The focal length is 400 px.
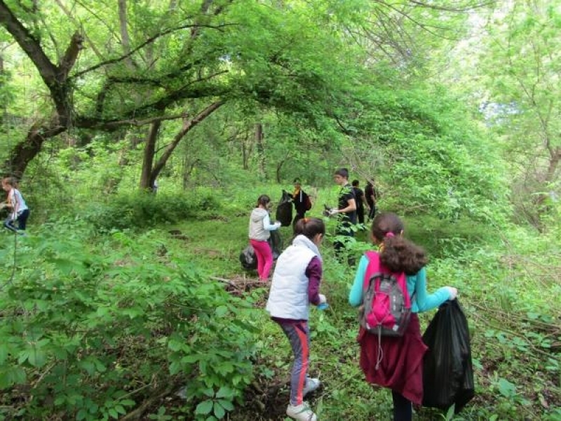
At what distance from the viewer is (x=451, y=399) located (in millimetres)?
2682

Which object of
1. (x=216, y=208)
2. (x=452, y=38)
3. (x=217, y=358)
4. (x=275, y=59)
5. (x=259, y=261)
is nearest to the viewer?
(x=217, y=358)

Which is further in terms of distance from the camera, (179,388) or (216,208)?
(216,208)

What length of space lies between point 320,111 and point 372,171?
1.68m

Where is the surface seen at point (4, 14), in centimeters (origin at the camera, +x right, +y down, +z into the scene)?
(-450, -320, 648)

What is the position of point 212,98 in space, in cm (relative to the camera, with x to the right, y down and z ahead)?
(-176, -288, 1021)

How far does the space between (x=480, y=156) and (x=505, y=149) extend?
7.63m

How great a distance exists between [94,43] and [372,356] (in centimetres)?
1066

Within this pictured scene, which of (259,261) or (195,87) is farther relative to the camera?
(195,87)

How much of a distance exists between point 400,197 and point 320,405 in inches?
215

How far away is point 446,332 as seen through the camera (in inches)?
107

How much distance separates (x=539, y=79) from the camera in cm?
1261

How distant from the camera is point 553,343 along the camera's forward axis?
13.2 ft

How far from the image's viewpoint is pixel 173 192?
14.8m

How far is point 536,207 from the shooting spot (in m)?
12.2

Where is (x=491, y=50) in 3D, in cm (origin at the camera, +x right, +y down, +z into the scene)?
(709, -537, 1330)

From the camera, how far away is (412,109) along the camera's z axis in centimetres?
789

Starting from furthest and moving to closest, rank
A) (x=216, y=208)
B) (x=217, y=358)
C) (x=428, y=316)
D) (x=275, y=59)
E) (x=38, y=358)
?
1. (x=216, y=208)
2. (x=275, y=59)
3. (x=428, y=316)
4. (x=217, y=358)
5. (x=38, y=358)

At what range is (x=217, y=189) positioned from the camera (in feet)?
51.1

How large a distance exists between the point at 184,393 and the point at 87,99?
8.10 meters

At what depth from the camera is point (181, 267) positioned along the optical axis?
9.57 feet

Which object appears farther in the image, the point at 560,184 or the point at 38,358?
the point at 560,184

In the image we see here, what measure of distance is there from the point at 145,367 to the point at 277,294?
1.27 m
